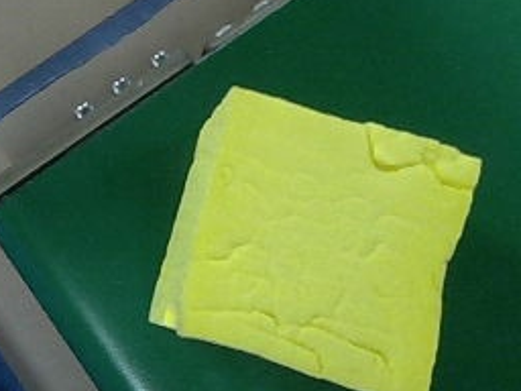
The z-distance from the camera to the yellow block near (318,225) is 9.2 inches.
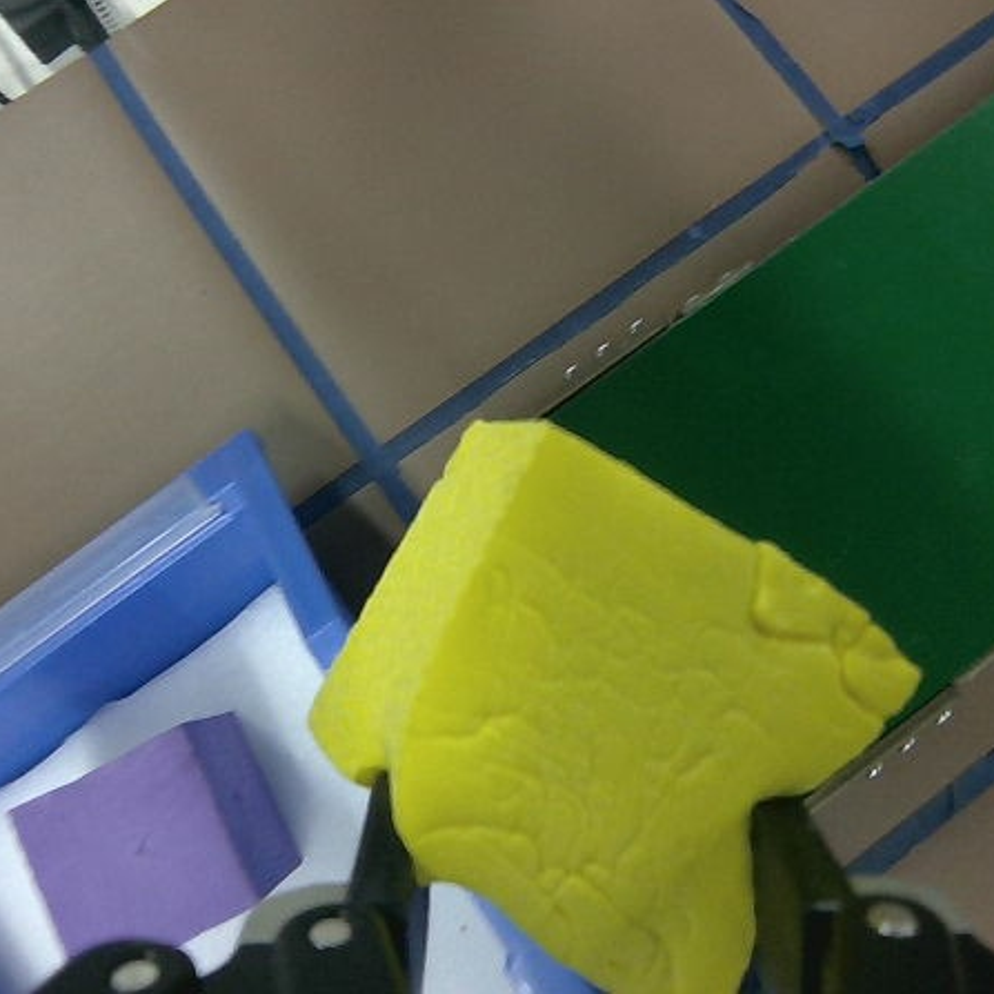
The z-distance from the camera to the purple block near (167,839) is 12.1 inches.
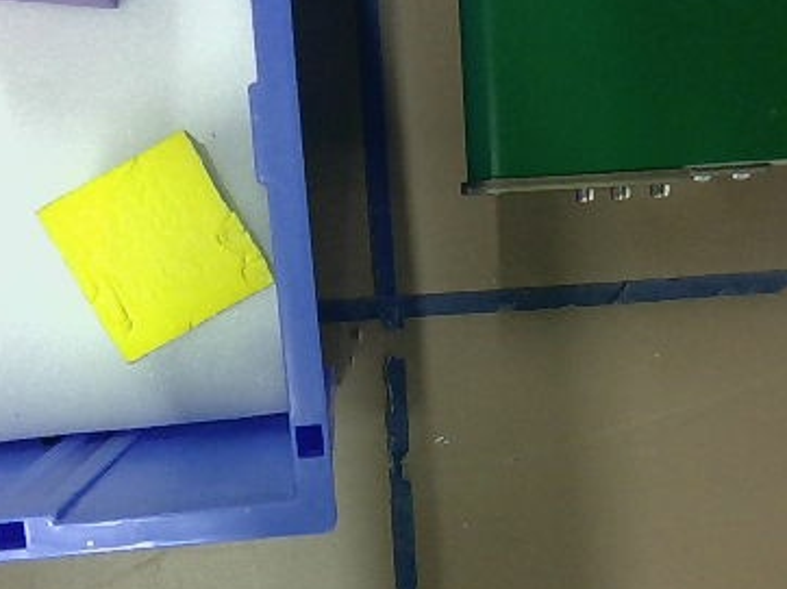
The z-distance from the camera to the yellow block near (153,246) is 13.6 inches.
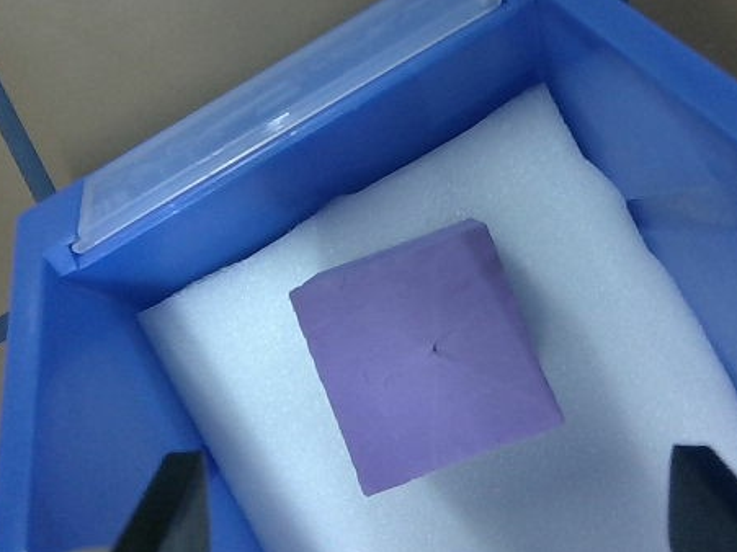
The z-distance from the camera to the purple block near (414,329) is 8.1 inches.
